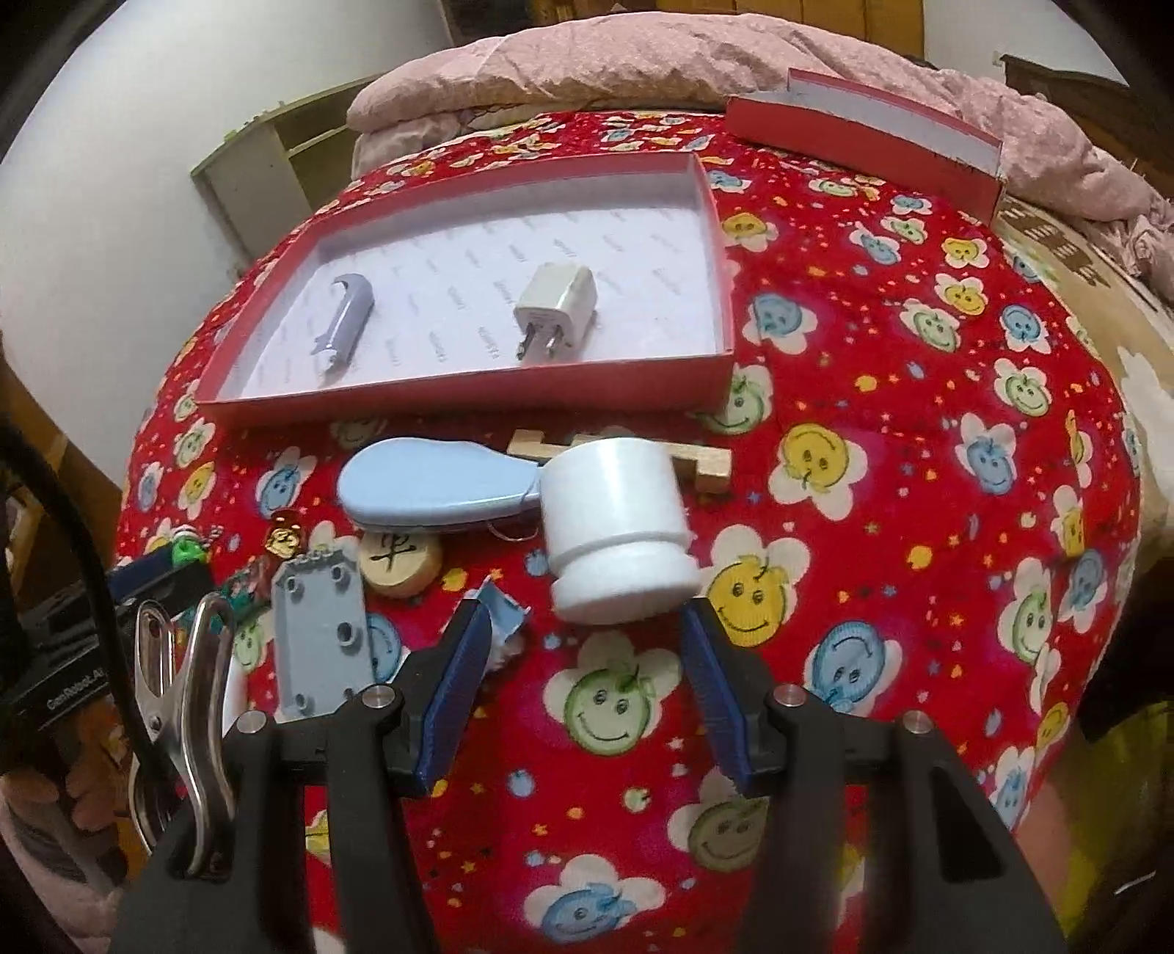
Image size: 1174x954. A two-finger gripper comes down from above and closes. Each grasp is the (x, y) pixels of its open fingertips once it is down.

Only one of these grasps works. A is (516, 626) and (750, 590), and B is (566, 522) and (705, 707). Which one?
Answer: A

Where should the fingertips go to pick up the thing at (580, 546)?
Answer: [[523, 569], [718, 527]]

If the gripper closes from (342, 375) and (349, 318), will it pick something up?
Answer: No

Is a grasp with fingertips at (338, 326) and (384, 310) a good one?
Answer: Yes

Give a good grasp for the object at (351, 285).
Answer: [[310, 363], [383, 327]]

